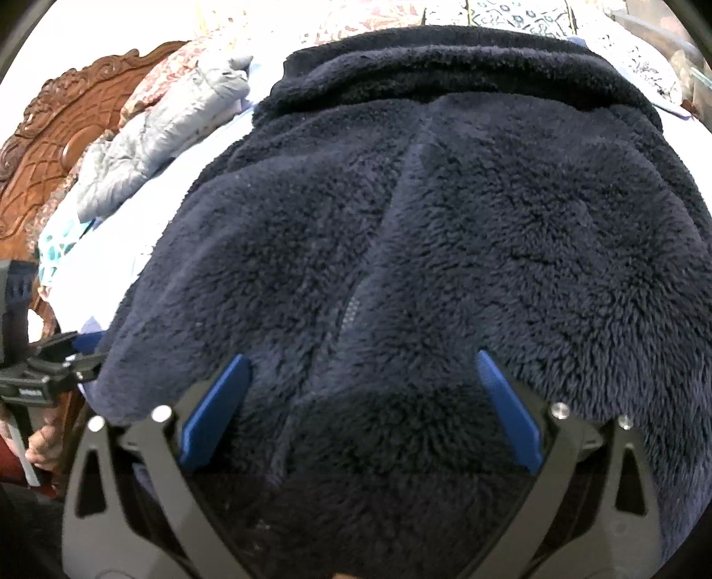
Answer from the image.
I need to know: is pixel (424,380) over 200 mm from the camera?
Nope.

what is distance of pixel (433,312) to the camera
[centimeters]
10.5

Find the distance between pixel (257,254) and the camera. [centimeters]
13.1

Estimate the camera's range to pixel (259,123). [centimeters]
26.9

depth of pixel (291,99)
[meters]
0.239

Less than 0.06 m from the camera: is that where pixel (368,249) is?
Nope.

